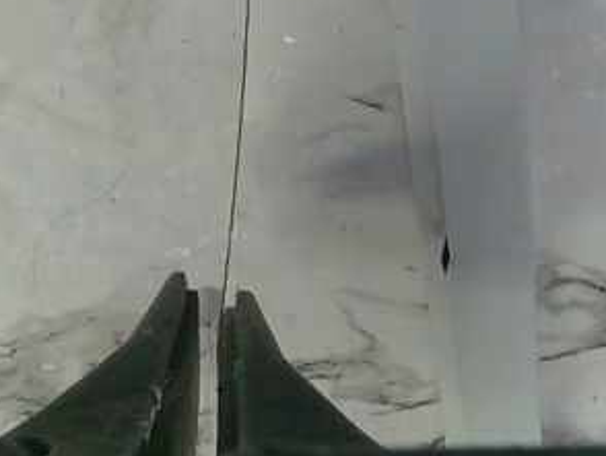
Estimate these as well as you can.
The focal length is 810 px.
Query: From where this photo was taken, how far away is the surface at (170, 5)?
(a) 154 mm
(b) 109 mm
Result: a
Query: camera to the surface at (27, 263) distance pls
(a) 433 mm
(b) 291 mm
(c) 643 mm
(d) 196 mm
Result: d
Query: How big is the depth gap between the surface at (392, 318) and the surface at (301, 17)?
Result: 32 mm.
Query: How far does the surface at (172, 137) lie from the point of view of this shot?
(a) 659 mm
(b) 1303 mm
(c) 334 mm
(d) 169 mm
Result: d
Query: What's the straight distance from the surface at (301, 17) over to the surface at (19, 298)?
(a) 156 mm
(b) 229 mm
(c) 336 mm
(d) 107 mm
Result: d
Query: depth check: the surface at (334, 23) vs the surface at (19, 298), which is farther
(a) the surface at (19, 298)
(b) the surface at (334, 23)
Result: a
